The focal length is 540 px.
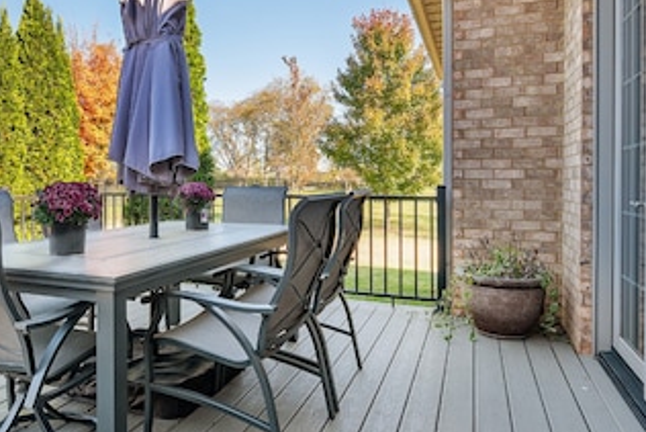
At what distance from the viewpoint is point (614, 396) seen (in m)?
2.96

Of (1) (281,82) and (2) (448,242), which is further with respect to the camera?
(1) (281,82)

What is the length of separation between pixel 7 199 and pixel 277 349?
6.94 feet

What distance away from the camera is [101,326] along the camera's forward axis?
175 centimetres

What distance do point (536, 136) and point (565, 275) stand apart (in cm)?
100

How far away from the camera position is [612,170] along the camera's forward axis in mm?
3441

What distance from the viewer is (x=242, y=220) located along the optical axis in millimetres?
4120

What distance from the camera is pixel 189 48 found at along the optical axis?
8272 millimetres

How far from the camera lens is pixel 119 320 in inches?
70.0

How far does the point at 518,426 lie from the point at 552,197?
2.15 m

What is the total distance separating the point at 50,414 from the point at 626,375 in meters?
2.85

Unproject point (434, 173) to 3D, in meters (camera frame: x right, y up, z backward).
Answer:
(2.75, 1.15, -14.93)

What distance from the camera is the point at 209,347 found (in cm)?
208

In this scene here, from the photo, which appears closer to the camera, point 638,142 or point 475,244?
point 638,142

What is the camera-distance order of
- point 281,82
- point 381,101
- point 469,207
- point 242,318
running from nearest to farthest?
point 242,318 < point 469,207 < point 381,101 < point 281,82

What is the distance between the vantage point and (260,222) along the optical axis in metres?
4.07

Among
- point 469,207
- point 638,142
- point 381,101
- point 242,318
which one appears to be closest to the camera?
point 242,318

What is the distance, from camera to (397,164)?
14.6 metres

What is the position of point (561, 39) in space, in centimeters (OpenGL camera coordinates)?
(164, 126, -420)

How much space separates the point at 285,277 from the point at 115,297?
620 millimetres

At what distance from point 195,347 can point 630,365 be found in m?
2.37

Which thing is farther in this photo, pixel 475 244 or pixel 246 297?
pixel 475 244

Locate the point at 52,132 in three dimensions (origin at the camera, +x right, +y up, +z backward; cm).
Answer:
(-433, 134, -799)
